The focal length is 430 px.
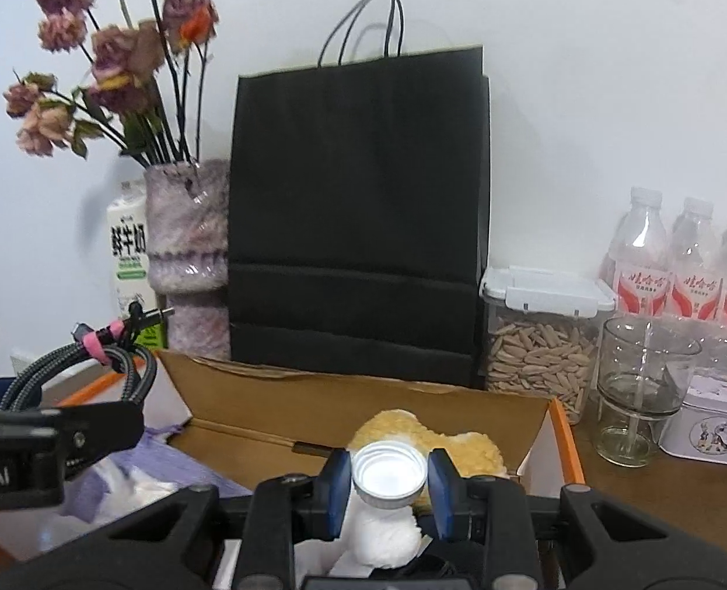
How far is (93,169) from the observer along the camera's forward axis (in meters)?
0.663

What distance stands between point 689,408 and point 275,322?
402 millimetres

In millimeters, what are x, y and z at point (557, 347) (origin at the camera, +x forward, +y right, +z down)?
(343, 165, 41)

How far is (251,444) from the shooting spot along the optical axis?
0.336m

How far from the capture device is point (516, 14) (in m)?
0.382

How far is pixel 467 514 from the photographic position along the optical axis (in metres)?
0.086

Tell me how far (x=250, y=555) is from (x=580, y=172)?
45.5cm

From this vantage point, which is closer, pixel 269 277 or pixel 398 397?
pixel 398 397

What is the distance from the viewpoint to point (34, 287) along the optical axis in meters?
0.823

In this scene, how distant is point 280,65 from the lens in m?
0.490

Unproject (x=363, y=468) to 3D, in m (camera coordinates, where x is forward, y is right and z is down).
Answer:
(0.140, -0.001, 0.059)

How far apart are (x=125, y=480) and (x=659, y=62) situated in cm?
60.0

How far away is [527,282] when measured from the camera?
37.3 cm

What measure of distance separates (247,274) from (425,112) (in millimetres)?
234

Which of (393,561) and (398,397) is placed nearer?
(393,561)

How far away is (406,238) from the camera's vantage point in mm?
370

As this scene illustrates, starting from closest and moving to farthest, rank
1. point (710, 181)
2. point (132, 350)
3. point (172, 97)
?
point (132, 350) < point (710, 181) < point (172, 97)

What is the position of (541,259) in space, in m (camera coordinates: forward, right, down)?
(0.440, 0.190, -0.042)

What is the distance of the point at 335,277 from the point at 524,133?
9.82 inches

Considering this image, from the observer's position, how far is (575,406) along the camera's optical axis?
351mm

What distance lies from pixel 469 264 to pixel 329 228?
0.437ft

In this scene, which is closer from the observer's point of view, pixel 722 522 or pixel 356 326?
pixel 722 522

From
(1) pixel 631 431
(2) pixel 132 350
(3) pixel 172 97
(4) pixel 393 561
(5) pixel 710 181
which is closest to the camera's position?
(4) pixel 393 561
